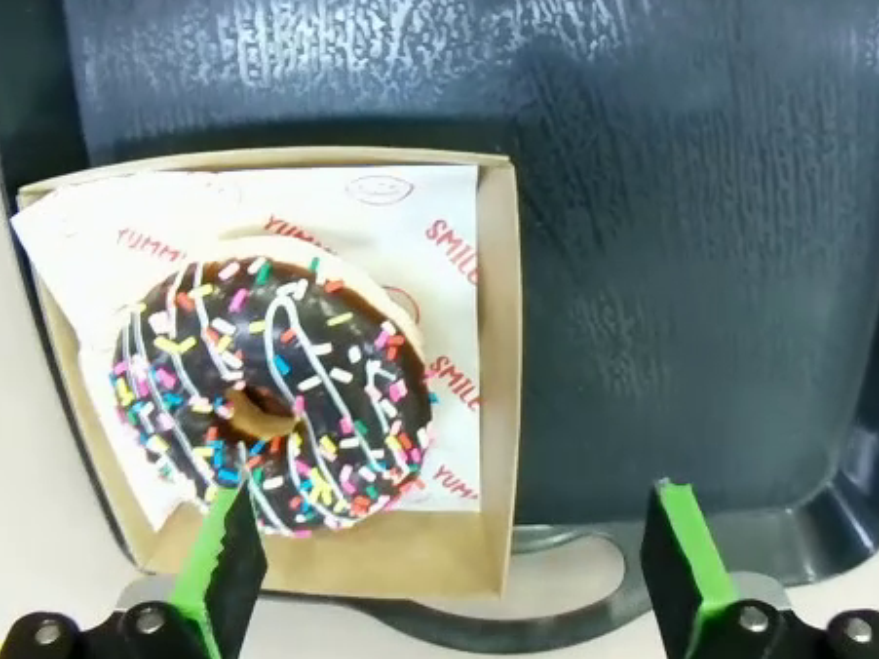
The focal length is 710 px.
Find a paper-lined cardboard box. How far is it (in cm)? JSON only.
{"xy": [400, 554], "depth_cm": 22.3}
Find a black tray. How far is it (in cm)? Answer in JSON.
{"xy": [724, 38], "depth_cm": 17.1}
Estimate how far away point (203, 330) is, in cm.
17.2
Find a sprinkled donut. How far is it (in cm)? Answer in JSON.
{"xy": [269, 371], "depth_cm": 17.2}
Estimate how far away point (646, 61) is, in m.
0.176
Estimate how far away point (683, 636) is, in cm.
10.1
